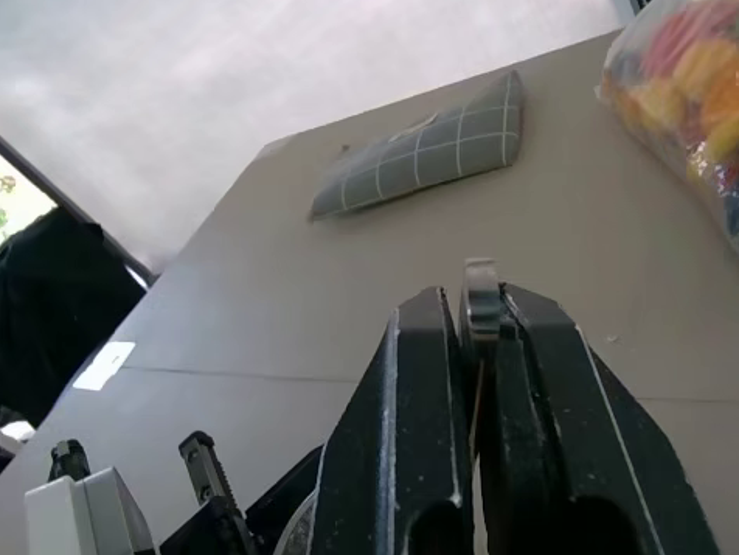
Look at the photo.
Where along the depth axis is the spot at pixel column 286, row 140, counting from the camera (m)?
0.858 metres
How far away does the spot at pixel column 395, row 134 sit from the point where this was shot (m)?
0.600 metres
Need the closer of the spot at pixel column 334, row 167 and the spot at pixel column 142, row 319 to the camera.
the spot at pixel column 334, row 167
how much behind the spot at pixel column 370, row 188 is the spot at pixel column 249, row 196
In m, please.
0.249 metres
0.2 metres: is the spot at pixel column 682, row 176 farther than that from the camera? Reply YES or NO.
YES
